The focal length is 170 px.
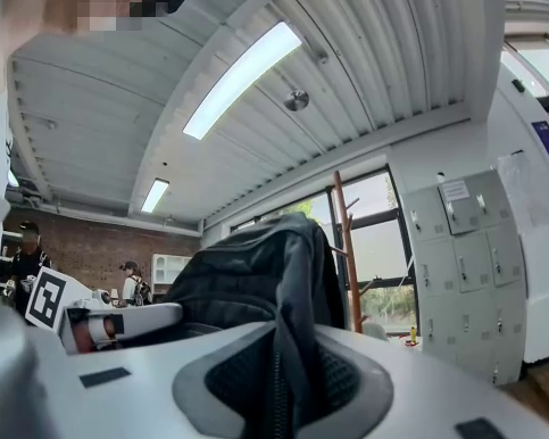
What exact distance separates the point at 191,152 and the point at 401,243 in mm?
3010

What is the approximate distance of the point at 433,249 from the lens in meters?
1.02

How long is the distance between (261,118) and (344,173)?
1.35 meters

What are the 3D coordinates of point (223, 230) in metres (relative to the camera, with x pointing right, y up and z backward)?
(-1.223, -0.247, -4.036)

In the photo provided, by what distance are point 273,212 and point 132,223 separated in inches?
129.08

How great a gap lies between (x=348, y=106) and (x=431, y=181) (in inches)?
49.96

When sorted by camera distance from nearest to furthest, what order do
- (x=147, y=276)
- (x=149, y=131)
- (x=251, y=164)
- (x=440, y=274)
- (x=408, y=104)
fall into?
(x=440, y=274) → (x=408, y=104) → (x=149, y=131) → (x=251, y=164) → (x=147, y=276)

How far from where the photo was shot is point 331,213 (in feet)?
8.31

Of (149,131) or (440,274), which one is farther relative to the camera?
(149,131)

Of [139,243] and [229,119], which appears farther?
[139,243]

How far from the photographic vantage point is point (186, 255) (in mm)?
4178

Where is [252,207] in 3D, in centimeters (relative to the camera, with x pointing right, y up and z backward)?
(-42.7, 23.8, -339.1)

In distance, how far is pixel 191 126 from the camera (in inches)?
55.44

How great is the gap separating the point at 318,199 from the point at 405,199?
5.258 feet

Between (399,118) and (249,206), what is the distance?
9.471 feet

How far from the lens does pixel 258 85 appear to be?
146.0 cm

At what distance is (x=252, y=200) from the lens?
3.29 m

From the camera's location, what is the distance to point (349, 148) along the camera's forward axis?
214.7 centimetres

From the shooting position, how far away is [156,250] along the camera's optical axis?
3724mm

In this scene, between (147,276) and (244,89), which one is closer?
(244,89)

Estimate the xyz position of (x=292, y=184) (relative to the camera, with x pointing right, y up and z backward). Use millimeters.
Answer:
(295, 575, -2799)

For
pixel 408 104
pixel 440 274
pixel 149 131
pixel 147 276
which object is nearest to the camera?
pixel 440 274

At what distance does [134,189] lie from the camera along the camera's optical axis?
2.44 metres
